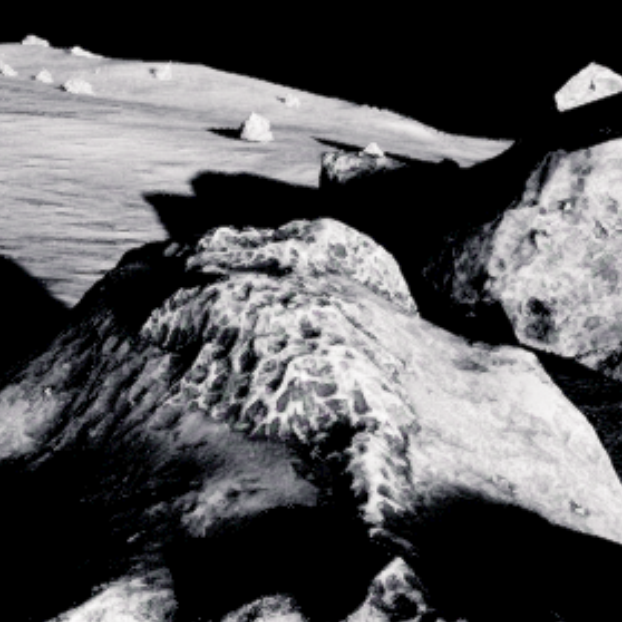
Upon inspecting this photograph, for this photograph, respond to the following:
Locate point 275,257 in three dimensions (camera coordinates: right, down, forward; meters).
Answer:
(-0.27, -0.40, 5.53)

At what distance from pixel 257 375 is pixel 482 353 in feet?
7.72

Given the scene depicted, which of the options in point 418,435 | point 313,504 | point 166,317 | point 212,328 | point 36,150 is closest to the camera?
point 313,504

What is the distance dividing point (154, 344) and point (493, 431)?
2.17 meters

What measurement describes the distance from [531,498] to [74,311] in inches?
149

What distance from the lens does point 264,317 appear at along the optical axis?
404cm

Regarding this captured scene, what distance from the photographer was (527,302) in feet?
46.1

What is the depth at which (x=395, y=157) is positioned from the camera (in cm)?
4919

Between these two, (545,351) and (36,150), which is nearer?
(545,351)

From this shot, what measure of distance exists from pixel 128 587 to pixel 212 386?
1401 mm

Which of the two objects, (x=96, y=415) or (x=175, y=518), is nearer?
(x=175, y=518)

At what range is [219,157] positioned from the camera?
4242 cm

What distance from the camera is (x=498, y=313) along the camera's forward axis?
14435 millimetres

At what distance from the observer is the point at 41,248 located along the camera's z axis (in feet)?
80.8

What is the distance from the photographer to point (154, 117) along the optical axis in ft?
181

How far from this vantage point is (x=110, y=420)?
4168mm

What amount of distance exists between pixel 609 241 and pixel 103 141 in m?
35.0

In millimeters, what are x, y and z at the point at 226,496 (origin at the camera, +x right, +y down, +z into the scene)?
(-375, 830, 3141)

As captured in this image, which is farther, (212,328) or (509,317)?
(509,317)

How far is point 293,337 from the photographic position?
3.90 meters

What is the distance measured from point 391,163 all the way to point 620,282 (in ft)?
28.7

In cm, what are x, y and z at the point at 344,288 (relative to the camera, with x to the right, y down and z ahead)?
(25, -15, 524)

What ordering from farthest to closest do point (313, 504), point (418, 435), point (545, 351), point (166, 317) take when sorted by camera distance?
point (545, 351)
point (166, 317)
point (418, 435)
point (313, 504)
